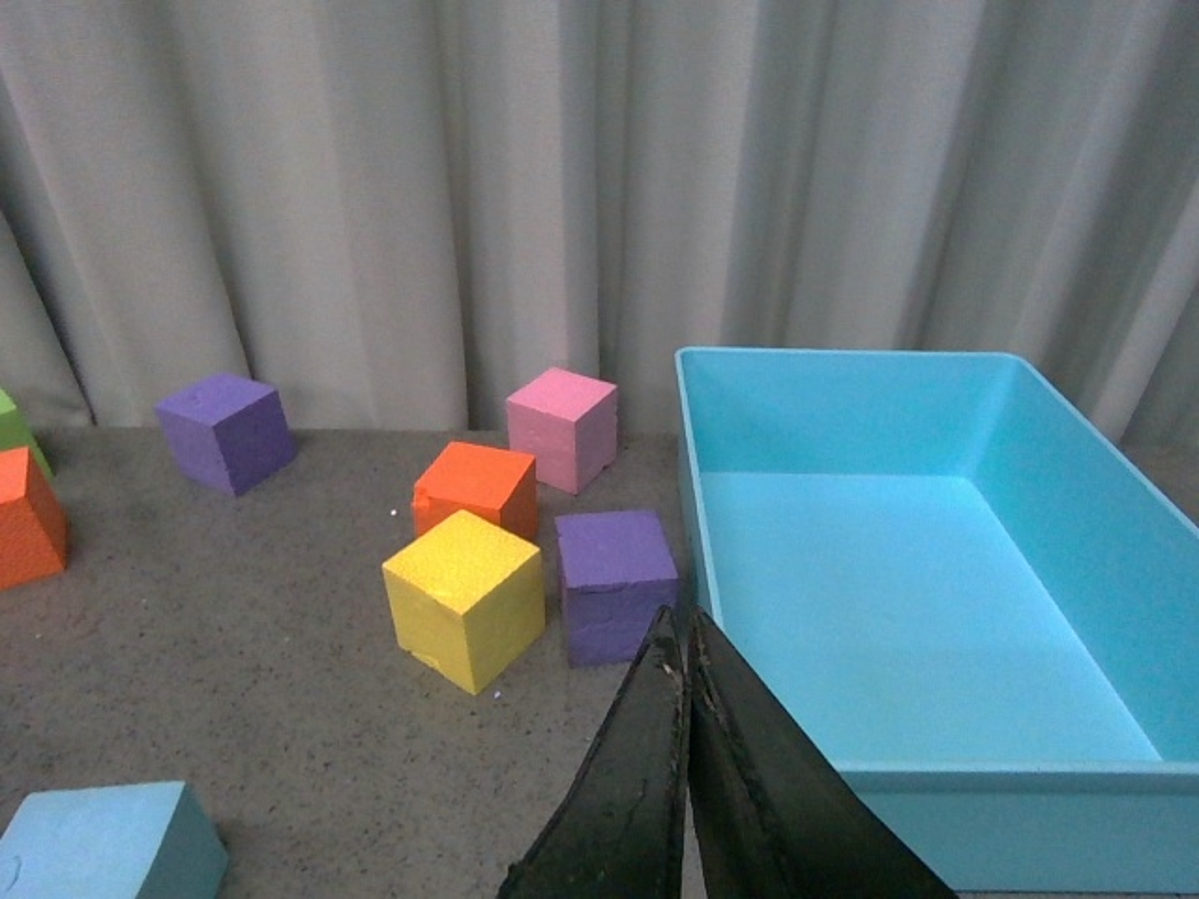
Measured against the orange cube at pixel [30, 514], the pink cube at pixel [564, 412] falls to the right in the image.
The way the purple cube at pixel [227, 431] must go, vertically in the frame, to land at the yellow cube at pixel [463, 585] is down.
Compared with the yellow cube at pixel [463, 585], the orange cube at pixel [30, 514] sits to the left in the photo.
